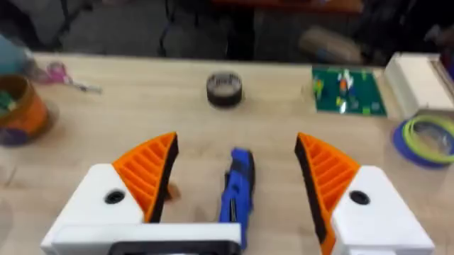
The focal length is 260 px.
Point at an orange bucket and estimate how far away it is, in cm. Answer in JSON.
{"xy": [24, 121], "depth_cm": 52.3}
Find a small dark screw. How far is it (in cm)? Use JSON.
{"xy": [115, 195], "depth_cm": 12.3}
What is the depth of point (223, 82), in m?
0.621
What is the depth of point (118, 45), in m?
2.323
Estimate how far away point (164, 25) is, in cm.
254.6
